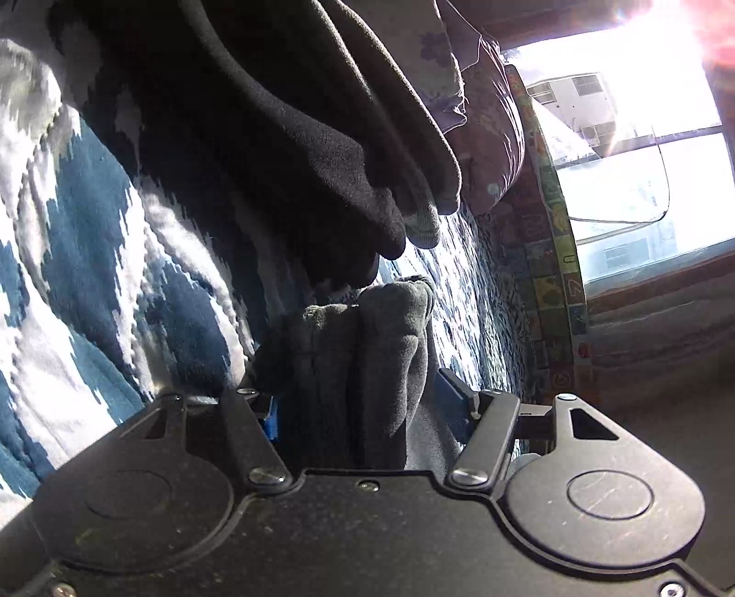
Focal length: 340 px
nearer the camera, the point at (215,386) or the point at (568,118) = the point at (215,386)
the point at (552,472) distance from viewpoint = 5.6 cm
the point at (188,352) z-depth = 10.6 cm
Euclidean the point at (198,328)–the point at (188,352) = 1.0 cm
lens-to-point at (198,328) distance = 11.2 cm
